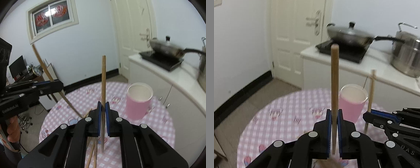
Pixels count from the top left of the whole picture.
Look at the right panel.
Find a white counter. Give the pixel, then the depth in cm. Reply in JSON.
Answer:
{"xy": [388, 74], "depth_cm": 50.2}

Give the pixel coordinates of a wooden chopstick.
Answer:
(334, 81)

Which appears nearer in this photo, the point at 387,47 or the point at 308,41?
the point at 387,47

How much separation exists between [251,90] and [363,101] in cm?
166.7

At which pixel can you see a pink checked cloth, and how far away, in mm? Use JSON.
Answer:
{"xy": [278, 118], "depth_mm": 360}

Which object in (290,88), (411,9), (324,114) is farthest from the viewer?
(290,88)

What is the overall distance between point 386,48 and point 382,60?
0.856ft

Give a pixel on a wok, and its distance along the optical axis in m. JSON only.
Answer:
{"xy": [350, 37], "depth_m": 0.564}

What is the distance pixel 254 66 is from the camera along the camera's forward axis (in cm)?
147.7

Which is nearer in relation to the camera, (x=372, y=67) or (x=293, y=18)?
(x=372, y=67)

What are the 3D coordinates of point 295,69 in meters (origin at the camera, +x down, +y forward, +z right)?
(-0.191, 1.476, -0.286)

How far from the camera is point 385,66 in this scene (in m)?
0.58

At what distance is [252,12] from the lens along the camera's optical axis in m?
1.07

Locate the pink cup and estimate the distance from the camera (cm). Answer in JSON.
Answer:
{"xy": [352, 102], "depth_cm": 28.0}

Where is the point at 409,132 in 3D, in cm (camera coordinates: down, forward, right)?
(5.8, 9.1, 10.7)

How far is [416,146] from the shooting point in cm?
6.7

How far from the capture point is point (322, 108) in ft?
1.31

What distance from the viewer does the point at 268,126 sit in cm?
32.7

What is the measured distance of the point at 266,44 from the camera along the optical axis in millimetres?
1527

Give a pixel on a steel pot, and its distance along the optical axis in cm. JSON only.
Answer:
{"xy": [411, 54], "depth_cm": 44.2}

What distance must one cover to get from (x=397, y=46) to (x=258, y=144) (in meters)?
0.80

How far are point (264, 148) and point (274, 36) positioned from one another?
147.2 cm

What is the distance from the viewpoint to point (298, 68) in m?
1.44
